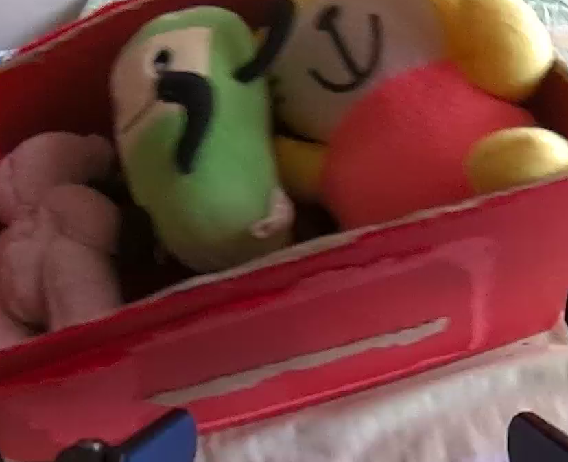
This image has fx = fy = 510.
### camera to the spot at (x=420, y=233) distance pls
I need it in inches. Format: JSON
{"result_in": 5.4}

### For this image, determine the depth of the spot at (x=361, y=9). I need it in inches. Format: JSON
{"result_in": 7.3}

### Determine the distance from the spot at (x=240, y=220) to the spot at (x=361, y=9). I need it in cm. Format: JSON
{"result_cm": 9.3}

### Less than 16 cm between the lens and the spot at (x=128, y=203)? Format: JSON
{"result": false}

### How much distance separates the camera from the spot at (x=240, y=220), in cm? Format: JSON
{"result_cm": 18.7}

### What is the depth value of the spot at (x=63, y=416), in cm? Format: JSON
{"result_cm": 18.0}

